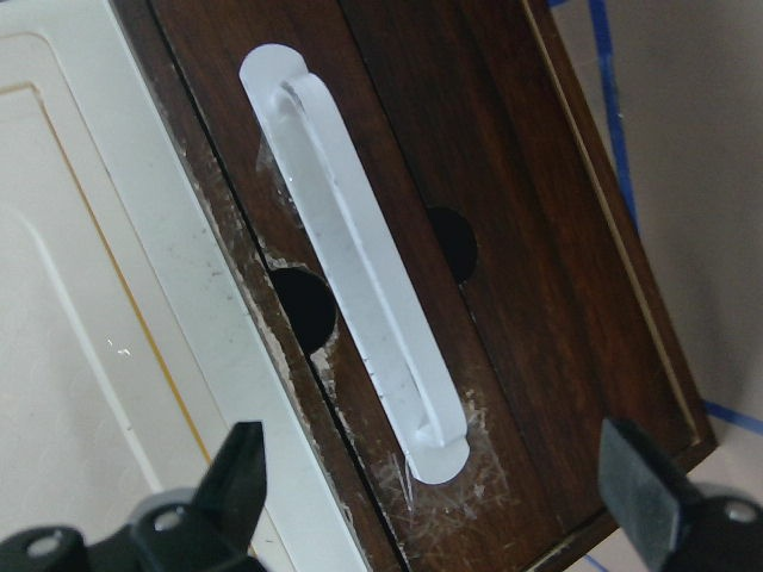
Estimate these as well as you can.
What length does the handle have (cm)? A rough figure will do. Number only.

21

